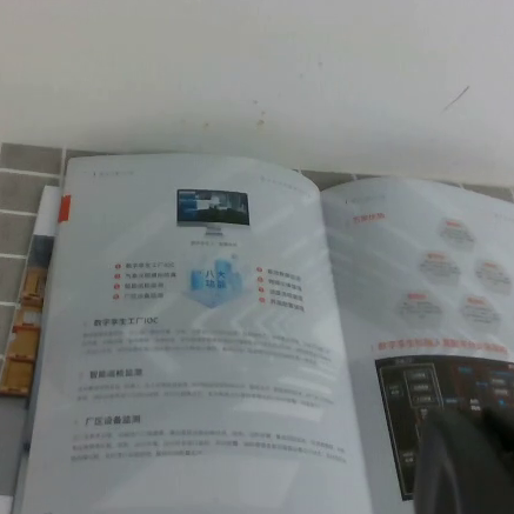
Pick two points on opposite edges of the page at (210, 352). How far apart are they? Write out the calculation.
Physical span ≈ 20.0 cm
Endpoints: (42, 352), (343, 353)
Span in pixels = √((343 - 42)² + (353 - 352)²) = 301 px
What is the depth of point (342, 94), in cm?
53.9
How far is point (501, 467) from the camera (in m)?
0.089
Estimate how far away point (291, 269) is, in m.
0.504
